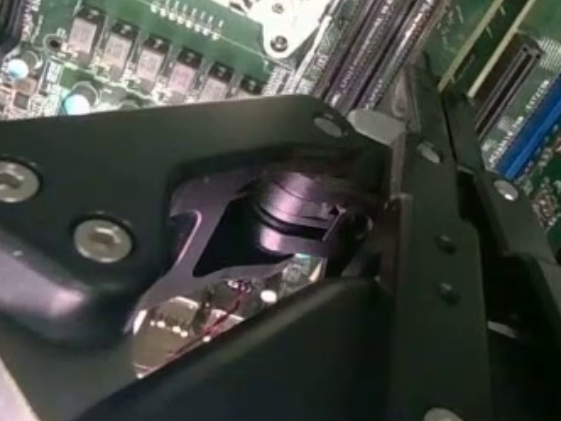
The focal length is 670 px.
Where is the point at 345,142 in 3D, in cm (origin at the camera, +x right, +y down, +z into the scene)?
(1.1, -1.2, 11.6)

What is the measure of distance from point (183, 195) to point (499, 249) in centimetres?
5.1

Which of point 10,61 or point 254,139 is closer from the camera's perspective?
point 254,139

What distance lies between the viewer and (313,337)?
79 millimetres

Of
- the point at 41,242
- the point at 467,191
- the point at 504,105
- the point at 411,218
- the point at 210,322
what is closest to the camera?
the point at 41,242

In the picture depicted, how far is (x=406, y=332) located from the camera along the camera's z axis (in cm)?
7.5

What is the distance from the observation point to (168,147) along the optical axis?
0.093 meters

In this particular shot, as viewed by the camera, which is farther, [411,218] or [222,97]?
[222,97]

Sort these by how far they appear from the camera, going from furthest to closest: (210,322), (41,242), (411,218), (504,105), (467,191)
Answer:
(210,322) → (504,105) → (467,191) → (411,218) → (41,242)

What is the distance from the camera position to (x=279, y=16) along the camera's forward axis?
19.7 centimetres

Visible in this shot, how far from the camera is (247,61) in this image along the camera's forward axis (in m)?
0.210

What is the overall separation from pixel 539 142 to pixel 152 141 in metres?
0.148

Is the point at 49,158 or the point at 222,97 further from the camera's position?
the point at 222,97

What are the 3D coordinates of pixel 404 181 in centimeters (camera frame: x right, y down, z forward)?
(2.0, -0.5, 10.8)

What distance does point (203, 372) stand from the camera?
7.0cm

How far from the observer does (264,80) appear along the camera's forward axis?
0.699 feet

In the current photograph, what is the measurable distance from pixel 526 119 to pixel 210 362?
0.557 ft

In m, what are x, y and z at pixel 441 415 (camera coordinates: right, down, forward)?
(0.016, 0.020, 0.066)

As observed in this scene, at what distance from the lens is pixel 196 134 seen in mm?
98

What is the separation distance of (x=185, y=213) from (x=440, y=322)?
1.58 inches

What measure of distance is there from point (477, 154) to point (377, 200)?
31 millimetres

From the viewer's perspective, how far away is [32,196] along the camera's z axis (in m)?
0.077
